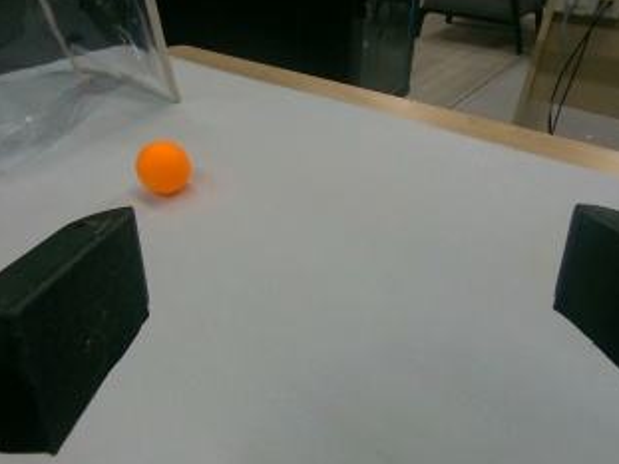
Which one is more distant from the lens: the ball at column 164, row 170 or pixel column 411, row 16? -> Pixel column 411, row 16
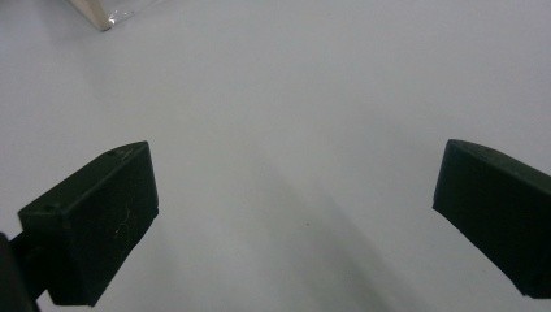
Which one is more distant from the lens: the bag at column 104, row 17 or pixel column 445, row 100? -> The bag at column 104, row 17
